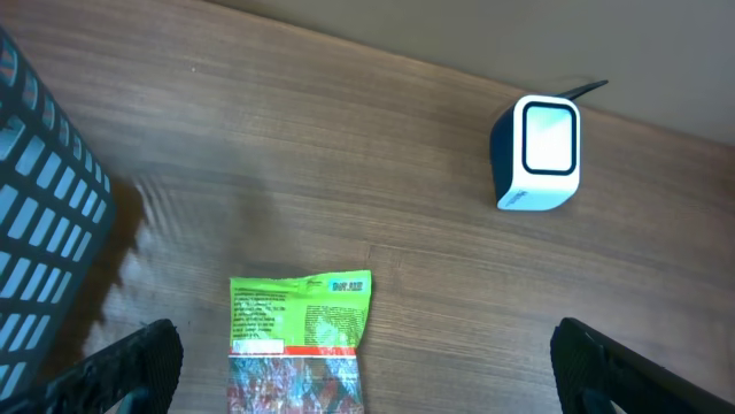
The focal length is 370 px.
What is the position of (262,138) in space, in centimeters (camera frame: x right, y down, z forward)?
(-12.5, -8.4, 44.8)

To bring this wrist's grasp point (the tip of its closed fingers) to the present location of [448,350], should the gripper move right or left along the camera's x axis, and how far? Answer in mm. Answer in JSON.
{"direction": "right", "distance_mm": 90}

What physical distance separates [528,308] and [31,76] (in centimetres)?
49.0

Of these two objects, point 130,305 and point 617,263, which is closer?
point 130,305

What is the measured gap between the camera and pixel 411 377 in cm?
38.8

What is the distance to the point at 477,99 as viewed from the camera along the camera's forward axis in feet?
1.735

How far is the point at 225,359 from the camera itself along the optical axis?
36.1cm

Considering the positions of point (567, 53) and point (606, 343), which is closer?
point (606, 343)

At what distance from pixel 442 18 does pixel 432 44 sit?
43mm

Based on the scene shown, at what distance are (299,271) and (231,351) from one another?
0.101 m

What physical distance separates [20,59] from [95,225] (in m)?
0.169

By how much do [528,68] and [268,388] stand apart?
50.9cm

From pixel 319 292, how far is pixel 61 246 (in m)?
0.218

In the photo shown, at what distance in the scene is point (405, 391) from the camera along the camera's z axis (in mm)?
382

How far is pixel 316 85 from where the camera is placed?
48.8 cm

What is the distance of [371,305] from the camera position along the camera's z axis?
405 millimetres

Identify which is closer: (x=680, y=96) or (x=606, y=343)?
(x=606, y=343)

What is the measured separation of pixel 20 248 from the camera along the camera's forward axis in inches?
9.52

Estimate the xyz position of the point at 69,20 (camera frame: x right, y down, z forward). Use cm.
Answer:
(-36.5, -23.1, 45.3)

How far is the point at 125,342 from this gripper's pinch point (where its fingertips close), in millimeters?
53

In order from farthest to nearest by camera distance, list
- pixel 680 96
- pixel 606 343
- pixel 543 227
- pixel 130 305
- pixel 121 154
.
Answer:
pixel 680 96
pixel 543 227
pixel 121 154
pixel 130 305
pixel 606 343

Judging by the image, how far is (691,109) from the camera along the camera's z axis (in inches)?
21.03

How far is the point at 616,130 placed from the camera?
1.836 ft

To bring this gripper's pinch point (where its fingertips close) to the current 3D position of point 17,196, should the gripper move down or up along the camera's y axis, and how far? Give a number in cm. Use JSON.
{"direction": "up", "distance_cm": 4.1}

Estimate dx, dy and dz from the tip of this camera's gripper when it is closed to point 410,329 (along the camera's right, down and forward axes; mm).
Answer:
(49, 98, 309)

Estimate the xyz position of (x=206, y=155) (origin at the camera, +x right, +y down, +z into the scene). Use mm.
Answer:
(-184, -60, 428)

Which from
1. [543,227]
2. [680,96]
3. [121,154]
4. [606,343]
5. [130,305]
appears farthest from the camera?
[680,96]
